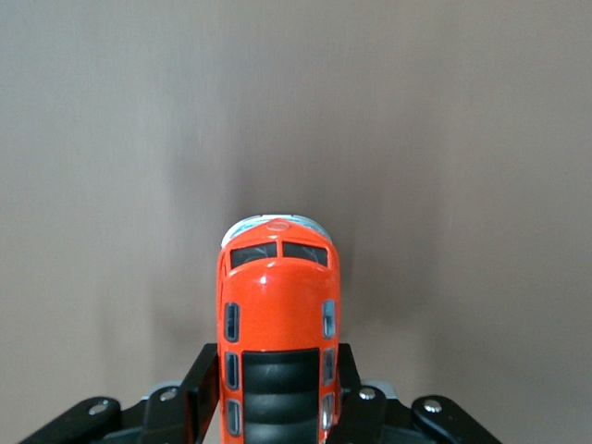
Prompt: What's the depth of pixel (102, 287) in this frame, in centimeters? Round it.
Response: 16

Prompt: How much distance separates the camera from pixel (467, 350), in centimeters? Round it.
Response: 19

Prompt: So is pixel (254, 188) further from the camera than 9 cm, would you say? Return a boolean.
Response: true

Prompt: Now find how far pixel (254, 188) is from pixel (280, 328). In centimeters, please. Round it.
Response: 7

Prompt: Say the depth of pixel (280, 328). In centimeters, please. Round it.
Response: 12

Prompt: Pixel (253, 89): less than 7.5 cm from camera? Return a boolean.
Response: false

